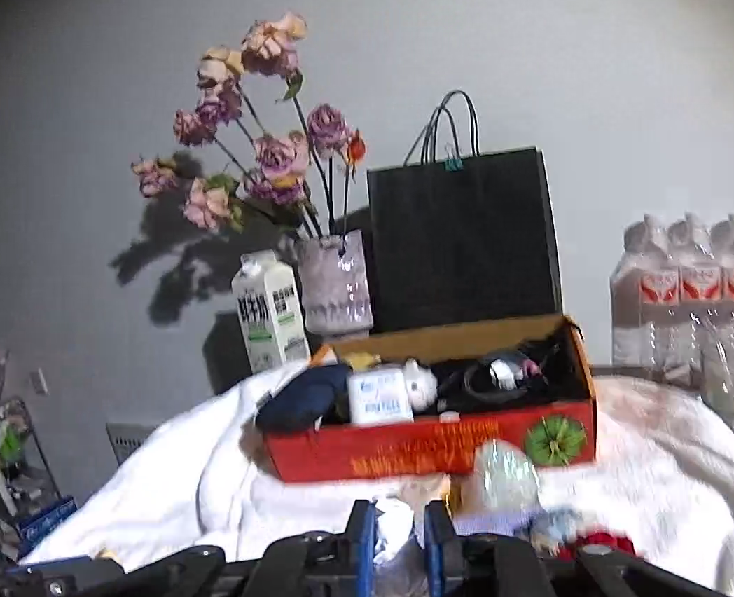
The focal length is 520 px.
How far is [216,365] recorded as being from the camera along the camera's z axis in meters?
1.09

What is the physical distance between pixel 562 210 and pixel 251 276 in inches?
18.46

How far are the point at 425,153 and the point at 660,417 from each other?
51.9cm

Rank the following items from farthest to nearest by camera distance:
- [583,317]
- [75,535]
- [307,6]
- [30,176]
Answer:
[30,176] → [307,6] → [583,317] → [75,535]

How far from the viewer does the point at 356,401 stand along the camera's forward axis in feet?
1.73

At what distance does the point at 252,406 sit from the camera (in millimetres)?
618

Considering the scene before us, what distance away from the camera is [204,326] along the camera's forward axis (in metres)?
1.08

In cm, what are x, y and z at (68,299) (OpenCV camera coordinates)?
(-84.2, -2.9, 130.5)

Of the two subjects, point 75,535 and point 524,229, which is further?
point 524,229

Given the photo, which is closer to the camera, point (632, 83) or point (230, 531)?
point (230, 531)

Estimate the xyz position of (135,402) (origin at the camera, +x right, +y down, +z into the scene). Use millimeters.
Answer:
(-617, 254, 1268)

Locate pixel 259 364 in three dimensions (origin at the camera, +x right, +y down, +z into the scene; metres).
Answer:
(-0.170, 0.100, 0.805)

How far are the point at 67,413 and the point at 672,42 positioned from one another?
5.873 ft

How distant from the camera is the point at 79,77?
3.628 feet

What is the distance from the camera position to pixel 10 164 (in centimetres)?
132.6

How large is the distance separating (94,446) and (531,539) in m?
1.50

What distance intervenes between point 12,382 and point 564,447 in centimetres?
193.3

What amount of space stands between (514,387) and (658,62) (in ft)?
1.66

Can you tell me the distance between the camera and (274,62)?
55.5cm

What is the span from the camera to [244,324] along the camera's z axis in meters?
0.80

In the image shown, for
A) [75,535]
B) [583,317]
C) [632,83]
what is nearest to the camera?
[75,535]

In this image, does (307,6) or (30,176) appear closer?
(307,6)

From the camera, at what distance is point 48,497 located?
1.58 m
